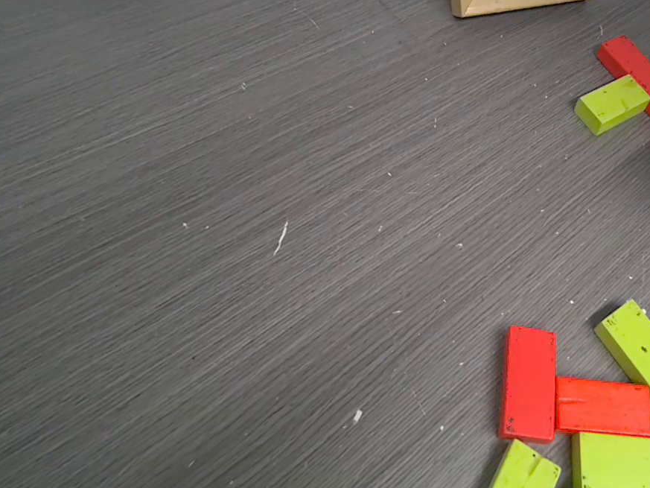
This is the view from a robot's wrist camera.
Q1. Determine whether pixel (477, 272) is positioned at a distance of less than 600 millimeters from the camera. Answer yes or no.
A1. yes

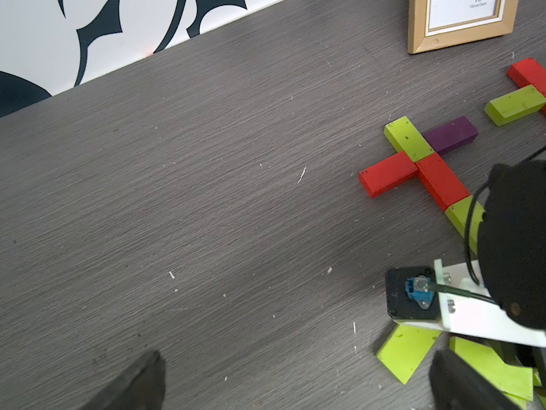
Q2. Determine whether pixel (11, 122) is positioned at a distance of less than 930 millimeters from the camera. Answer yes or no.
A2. yes

